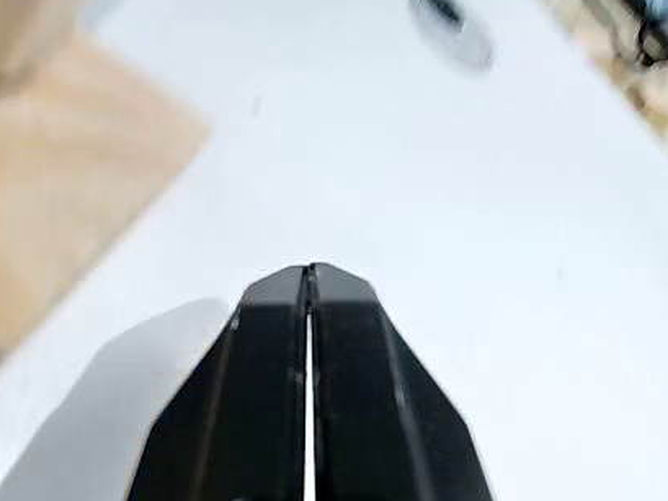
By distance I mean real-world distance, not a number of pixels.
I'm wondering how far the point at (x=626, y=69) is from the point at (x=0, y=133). Straight line: 448 millimeters.
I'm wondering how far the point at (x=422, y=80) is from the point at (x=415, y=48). Straight line: 18 millimeters.
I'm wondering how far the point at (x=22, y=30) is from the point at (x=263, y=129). Straight line: 64 millimeters.
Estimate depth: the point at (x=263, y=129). The depth is 145 millimeters.
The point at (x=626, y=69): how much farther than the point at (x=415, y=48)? by 192 millimeters
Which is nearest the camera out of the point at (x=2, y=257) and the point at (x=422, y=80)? Should be the point at (x=2, y=257).
